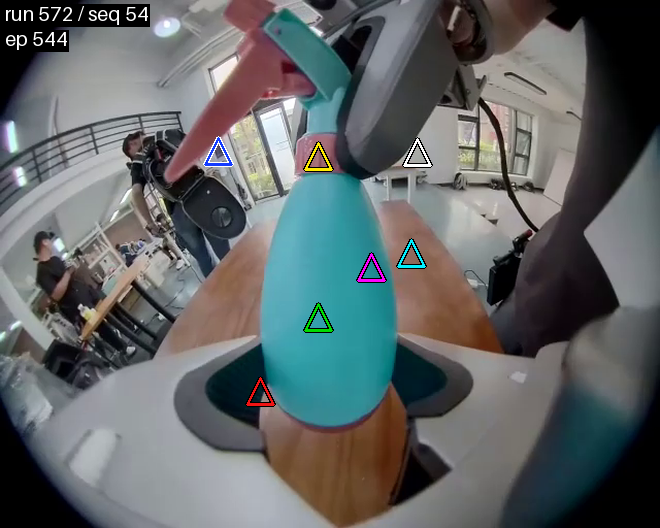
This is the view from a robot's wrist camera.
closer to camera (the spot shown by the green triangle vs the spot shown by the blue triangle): spot shown by the green triangle
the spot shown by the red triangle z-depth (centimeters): 6.7
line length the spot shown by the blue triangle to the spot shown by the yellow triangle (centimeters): 500.5
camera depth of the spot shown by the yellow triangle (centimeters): 6.0
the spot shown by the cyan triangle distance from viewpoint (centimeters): 29.1
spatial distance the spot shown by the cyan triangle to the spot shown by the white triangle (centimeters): 406.5
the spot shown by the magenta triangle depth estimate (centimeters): 6.1
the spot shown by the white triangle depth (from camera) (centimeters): 291.5
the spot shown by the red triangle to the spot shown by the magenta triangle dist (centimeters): 8.9
